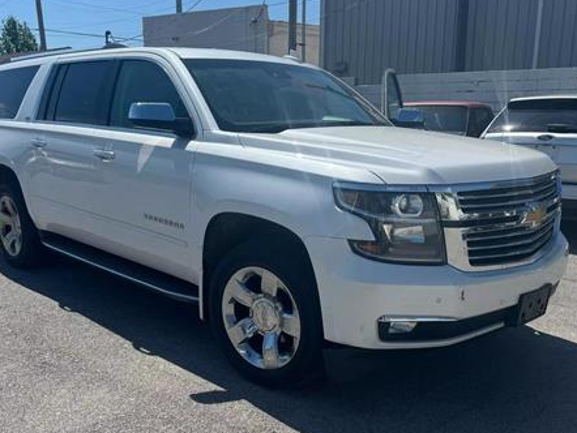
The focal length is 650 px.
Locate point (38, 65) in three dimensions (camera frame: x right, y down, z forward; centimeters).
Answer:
(-225, -135, 593)

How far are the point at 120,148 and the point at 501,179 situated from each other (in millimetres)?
2543

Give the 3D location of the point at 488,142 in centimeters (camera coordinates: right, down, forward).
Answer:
(129, -47, 425)

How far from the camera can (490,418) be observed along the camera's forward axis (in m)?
3.41

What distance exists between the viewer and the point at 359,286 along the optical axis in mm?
3115

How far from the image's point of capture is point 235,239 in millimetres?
3890

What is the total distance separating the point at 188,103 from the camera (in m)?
4.15

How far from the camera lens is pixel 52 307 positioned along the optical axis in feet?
17.0

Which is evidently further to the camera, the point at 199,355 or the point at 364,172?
the point at 199,355

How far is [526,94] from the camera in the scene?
13.2 m

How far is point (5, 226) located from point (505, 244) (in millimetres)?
4934

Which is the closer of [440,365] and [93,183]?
[440,365]

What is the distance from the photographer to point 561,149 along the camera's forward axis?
24.0ft

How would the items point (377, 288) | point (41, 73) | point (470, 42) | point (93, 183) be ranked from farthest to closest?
point (470, 42) → point (41, 73) → point (93, 183) → point (377, 288)

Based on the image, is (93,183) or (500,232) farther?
(93,183)

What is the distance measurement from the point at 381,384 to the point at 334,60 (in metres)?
17.9

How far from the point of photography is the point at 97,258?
5061 millimetres

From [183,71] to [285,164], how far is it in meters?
1.27

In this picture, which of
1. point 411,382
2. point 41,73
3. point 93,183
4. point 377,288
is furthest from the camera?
point 41,73

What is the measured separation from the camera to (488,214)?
3.32 metres

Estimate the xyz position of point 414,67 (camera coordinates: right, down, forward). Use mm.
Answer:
(3554, -4205, 18759)

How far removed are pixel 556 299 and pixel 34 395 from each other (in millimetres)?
4164

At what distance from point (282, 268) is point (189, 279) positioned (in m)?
0.94
